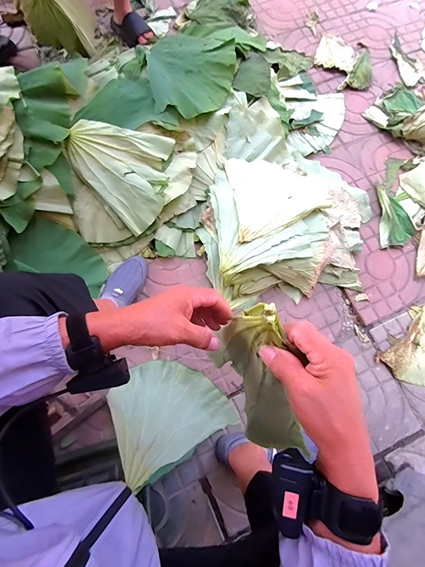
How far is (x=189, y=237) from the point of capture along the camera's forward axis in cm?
94.0

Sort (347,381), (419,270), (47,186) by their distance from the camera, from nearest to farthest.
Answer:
(347,381) < (47,186) < (419,270)

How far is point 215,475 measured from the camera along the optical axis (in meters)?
0.770

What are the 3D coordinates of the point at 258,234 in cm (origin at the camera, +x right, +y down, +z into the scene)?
(13.5, -14.3, 86.1)

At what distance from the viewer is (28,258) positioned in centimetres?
87.8

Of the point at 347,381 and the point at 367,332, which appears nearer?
the point at 347,381

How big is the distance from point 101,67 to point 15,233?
62.7 centimetres

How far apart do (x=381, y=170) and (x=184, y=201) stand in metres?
0.728

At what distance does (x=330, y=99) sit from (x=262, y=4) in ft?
1.898

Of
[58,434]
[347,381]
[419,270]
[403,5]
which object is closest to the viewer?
[347,381]

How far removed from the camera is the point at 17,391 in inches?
12.41

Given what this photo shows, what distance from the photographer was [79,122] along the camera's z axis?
2.902 feet

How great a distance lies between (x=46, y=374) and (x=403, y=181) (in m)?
1.201

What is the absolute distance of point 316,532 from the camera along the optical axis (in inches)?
10.63

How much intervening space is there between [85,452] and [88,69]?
1.153m

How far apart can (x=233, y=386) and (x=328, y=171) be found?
80.8 centimetres

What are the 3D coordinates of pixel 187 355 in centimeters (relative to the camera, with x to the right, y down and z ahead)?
(-7.1, 20.8, 85.1)

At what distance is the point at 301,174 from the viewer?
0.992 meters

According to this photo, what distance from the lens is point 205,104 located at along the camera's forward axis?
97.5 centimetres

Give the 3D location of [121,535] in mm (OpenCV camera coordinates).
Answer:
(-125, 347, 405)

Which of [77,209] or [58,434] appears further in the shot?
[77,209]

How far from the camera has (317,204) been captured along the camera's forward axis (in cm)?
88.4
